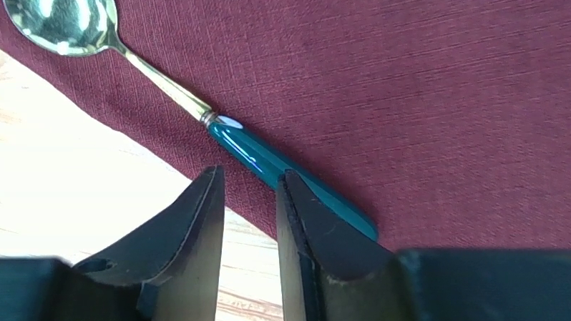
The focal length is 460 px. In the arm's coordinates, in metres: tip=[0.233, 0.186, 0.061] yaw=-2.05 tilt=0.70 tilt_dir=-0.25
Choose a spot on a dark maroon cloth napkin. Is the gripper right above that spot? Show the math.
Dark maroon cloth napkin: pixel (445, 23)
Going straight down, the gripper lands at: (268, 149)
Error right in the picture ≈ 0.066 m
Error up in the picture ≈ 0.049 m
Picture right, in the arm's axes = (cos(yaw), sin(yaw)) = (cos(-2.05), sin(-2.05)) = (-0.461, -0.887)
Picture up, in the arm's axes = (-sin(yaw), cos(yaw)) = (0.887, -0.461)
Move = error right * picture right + error up * picture up = 0.066 * (-0.461, -0.887) + 0.049 * (0.887, -0.461) = (0.013, -0.081) m
Goal = tip + move = (0.233, 0.186) + (0.013, -0.081) = (0.246, 0.105) m
Length of the move = sqrt(0.013^2 + (-0.081)^2) = 0.082 m
Lined up (within 0.02 m)? 0.082 >= 0.02, so no
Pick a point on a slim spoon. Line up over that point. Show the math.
Slim spoon: pixel (60, 4)
Going straight down, the gripper lands at: (268, 149)
Error right in the picture ≈ -0.085 m
Error up in the picture ≈ 0.059 m
Picture right, in the arm's axes = (cos(yaw), sin(yaw)) = (cos(-2.05), sin(-2.05)) = (-0.461, -0.887)
Picture up, in the arm's axes = (-sin(yaw), cos(yaw)) = (0.887, -0.461)
Move = error right * picture right + error up * picture up = -0.085 * (-0.461, -0.887) + 0.059 * (0.887, -0.461) = (0.092, 0.048) m
Goal = tip + move = (0.233, 0.186) + (0.092, 0.048) = (0.325, 0.234) m
Length of the move = sqrt(0.092^2 + 0.048^2) = 0.104 m
Lined up before the move (within 0.02 m)? 0.104 >= 0.02, so no
